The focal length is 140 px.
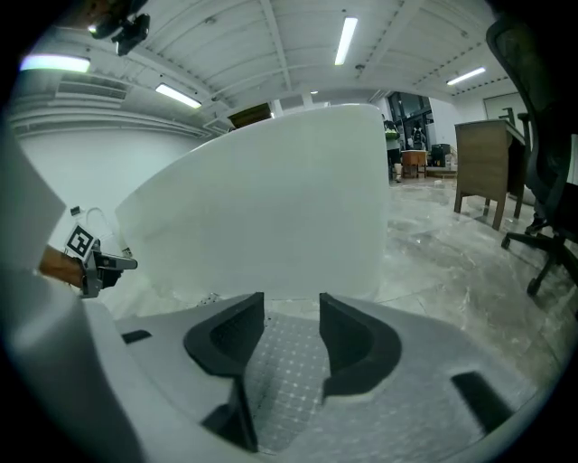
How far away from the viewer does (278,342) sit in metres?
0.318

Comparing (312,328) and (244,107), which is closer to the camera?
(312,328)

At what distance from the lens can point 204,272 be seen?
1.619 feet

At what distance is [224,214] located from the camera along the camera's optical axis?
0.395 m

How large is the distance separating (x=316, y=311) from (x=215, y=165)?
0.542 metres

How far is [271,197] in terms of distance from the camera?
0.359m

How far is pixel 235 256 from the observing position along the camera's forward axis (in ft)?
1.450

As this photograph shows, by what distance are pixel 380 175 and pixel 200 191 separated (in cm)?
51.8

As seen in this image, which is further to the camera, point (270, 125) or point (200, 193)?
point (200, 193)

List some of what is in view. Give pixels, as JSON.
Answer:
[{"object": "desk", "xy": [483, 167]}, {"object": "office chair", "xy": [542, 182]}, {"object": "mat", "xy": [282, 366]}]

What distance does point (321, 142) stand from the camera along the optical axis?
0.295 m

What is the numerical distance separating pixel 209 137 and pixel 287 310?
587.2cm

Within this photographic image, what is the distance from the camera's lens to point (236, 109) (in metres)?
2.971

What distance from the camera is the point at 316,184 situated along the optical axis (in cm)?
33.3

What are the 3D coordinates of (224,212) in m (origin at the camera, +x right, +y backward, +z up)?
(-0.202, -0.392, 0.048)

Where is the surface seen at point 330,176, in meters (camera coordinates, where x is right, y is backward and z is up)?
(0.100, -0.322, 0.127)

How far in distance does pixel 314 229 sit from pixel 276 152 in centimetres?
22.5

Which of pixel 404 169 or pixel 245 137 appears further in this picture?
pixel 404 169
